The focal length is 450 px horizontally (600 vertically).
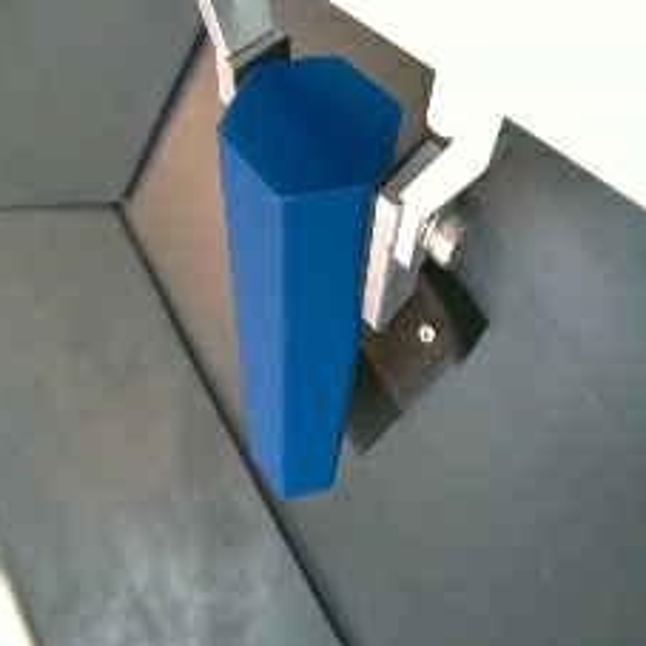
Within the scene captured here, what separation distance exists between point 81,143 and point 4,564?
293mm

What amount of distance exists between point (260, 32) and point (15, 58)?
1.175ft

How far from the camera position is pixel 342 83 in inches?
5.06

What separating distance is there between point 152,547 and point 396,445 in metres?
0.223

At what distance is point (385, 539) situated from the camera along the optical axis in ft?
1.176

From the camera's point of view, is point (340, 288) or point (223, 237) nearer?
point (340, 288)

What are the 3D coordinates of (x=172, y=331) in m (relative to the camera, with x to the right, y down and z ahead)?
(-0.148, 0.006, 0.429)

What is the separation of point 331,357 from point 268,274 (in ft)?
0.120

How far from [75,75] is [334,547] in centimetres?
38.5

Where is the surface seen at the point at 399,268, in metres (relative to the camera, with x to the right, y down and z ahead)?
(0.020, -0.011, 0.119)

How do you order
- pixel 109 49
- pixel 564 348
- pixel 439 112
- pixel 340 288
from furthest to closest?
pixel 109 49
pixel 564 348
pixel 340 288
pixel 439 112

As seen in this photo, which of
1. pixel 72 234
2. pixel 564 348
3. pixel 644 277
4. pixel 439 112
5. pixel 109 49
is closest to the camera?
pixel 439 112

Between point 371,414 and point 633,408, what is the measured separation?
0.158 m

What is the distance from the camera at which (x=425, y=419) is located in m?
0.329

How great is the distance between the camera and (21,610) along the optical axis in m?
0.362

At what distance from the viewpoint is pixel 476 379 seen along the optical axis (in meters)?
0.308

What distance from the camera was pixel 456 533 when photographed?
1.080 ft

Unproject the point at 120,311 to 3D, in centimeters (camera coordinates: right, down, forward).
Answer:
(-19.9, -0.8, 42.6)

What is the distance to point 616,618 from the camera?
11.33 inches

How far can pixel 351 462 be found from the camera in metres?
0.363

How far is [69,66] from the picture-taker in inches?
14.71

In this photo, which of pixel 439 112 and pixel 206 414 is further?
pixel 206 414
